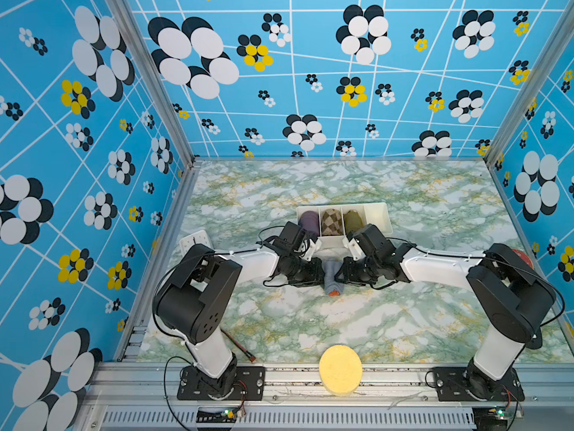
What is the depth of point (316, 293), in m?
0.89
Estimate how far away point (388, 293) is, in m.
0.89
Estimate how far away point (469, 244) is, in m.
0.99
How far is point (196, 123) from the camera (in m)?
1.15
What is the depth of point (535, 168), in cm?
100.0
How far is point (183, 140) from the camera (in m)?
1.18
